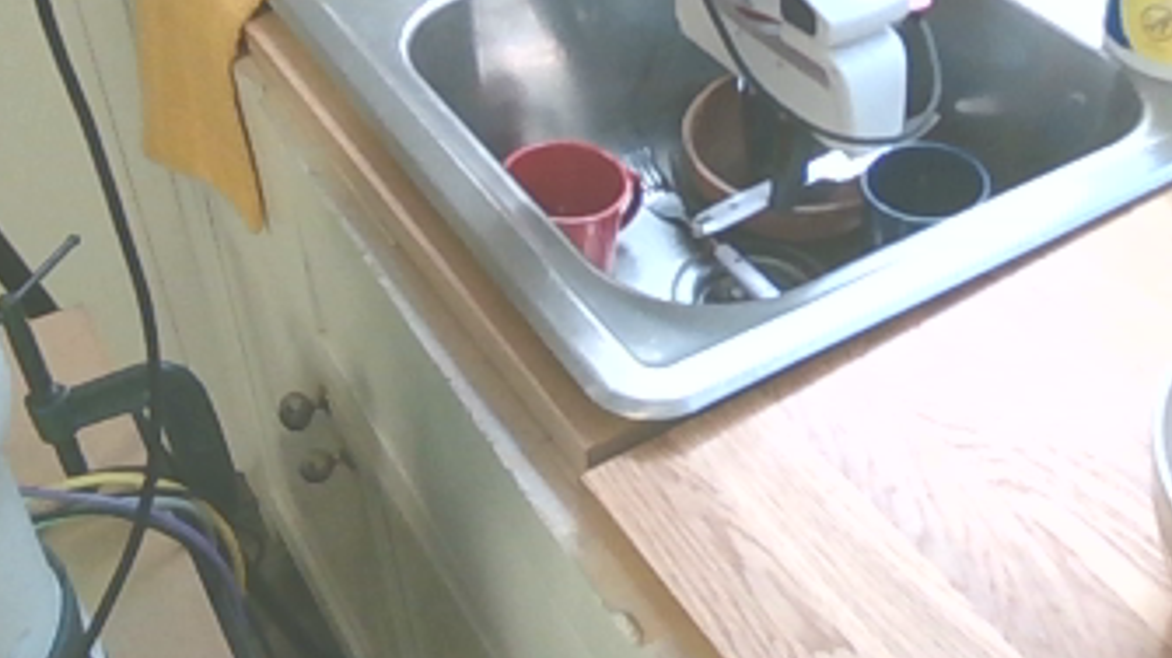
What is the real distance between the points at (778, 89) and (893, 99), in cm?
8.6
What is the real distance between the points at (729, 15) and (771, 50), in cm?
4.7
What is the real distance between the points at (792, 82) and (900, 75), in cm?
7.4
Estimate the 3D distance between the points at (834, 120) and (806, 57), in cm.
4.2
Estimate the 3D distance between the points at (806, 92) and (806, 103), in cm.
0.7
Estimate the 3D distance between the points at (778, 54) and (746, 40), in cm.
3.5
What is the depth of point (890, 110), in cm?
80.8
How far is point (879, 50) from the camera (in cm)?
79.3
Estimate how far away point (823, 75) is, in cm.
81.7
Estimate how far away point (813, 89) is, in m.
0.828
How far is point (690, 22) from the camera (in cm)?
93.4
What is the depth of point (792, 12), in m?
0.791
